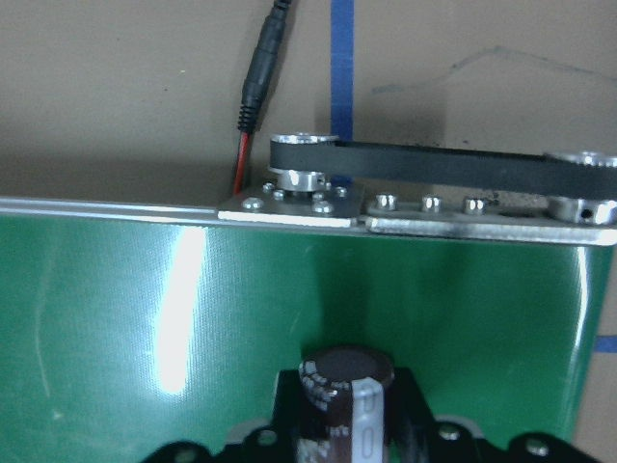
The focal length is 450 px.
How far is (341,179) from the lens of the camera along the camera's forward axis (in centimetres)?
19.1

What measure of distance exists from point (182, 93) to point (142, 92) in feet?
0.07

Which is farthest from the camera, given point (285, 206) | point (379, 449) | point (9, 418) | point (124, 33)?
point (124, 33)

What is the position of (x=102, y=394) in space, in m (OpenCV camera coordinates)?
(-0.083, 0.066, 0.175)

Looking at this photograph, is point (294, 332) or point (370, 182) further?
point (370, 182)

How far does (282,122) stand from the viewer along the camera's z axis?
208mm

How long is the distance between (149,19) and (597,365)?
27.3cm

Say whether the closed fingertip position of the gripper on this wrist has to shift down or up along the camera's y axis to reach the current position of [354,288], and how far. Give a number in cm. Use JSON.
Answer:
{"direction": "up", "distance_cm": 3.9}

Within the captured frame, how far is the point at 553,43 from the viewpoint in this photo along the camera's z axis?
0.19 meters

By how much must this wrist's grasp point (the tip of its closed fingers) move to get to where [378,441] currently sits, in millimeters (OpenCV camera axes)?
(9, 7, -20)

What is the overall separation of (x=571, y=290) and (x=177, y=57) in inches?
7.39

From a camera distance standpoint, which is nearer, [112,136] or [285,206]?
[285,206]

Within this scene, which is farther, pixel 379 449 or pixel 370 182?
pixel 370 182

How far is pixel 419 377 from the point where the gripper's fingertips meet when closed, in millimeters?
28

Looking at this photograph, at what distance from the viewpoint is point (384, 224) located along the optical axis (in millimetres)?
143

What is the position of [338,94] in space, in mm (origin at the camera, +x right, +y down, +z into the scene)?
(11, -61, 202)

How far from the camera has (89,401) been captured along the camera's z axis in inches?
6.96

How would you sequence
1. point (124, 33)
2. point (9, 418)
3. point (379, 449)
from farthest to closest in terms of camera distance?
point (124, 33) > point (9, 418) > point (379, 449)

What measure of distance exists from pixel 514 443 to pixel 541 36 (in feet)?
0.53

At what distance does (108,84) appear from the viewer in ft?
0.70

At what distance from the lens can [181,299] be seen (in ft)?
0.53

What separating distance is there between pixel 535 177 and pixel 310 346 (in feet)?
0.31

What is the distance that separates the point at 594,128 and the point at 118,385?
225 millimetres

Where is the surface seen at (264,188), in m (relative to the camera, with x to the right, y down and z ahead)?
(-0.021, -0.017, 0.187)

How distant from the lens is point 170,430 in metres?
0.18

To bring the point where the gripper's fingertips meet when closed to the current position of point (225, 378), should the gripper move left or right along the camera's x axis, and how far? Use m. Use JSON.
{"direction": "left", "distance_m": 0.044}

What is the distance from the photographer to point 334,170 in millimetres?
163
